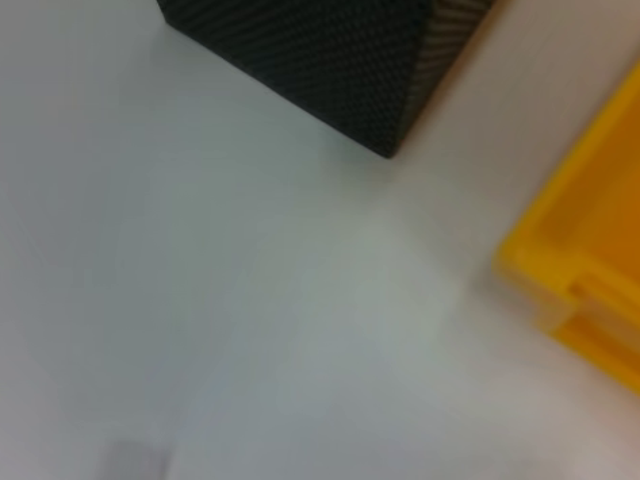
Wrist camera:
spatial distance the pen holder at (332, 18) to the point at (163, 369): 94 millimeters
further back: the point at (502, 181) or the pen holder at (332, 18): the point at (502, 181)
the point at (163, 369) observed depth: 198 millimeters
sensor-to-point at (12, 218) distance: 207 millimeters
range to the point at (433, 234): 205 millimeters
